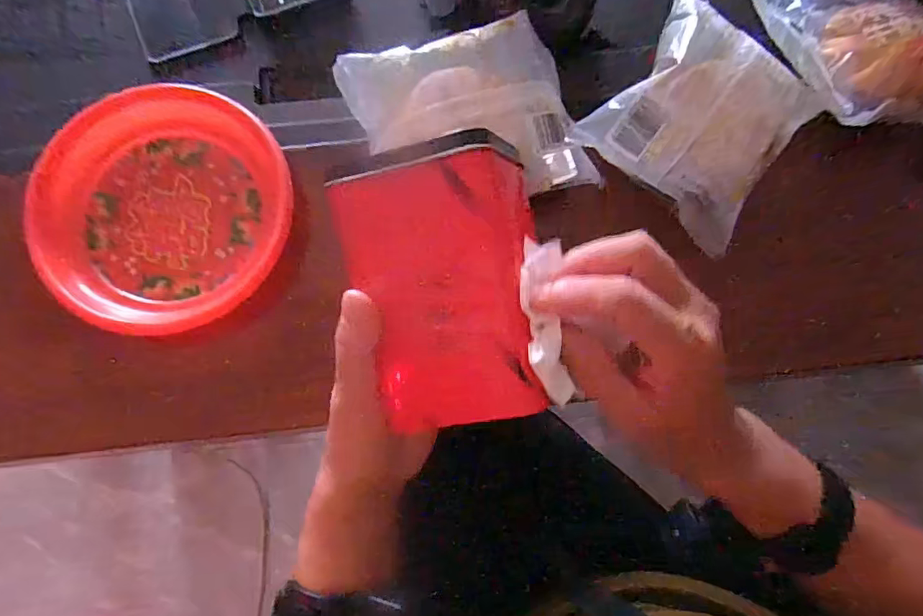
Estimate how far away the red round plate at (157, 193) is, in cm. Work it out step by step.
Opposite edges: (22, 208), (295, 208)
Real size ≈ 18.5 cm
Apparent size = 295 - 22 = 273 px
Focal length ≈ 520 px
Distance = focal length * real size / apparent size = 520 * 18.5 / 273 = 35.2 cm
